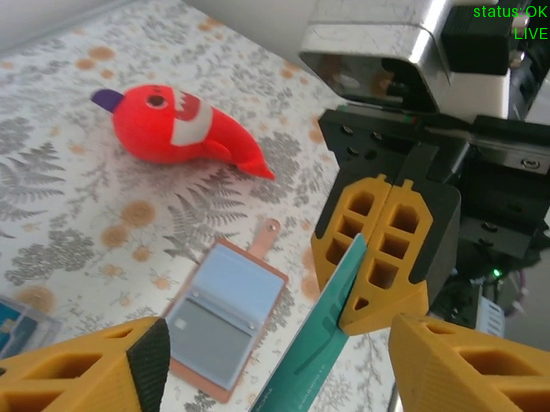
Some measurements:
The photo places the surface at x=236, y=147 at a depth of 464 millimetres.
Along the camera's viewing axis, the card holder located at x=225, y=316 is 375 millimetres out.
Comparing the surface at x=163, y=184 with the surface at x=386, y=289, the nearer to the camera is the surface at x=386, y=289.
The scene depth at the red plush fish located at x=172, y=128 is 407 millimetres.
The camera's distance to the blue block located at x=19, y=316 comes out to 302 millimetres.
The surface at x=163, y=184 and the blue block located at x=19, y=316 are 220 millimetres apart.
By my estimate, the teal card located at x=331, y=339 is 138 millimetres from the camera.
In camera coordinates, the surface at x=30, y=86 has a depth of 492 millimetres.
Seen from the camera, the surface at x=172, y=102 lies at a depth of 420 millimetres.
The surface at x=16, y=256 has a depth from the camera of 359 millimetres.
